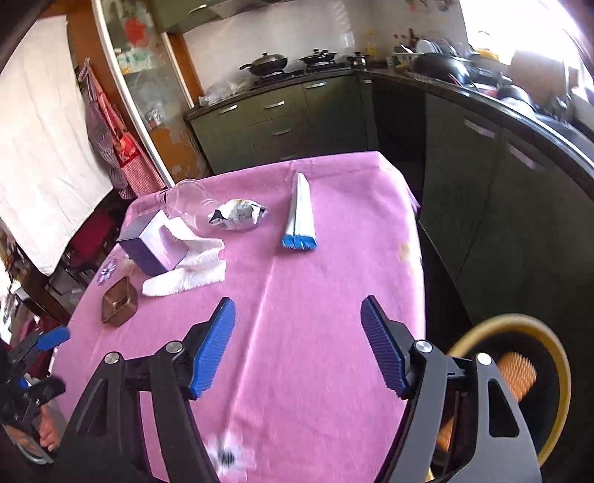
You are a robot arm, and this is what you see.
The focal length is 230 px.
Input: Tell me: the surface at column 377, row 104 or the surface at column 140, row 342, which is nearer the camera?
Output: the surface at column 140, row 342
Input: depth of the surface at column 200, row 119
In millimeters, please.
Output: about 1385 mm
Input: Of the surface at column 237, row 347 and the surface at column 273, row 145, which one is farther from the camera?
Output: the surface at column 273, row 145
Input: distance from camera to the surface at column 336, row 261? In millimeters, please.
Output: about 237 mm
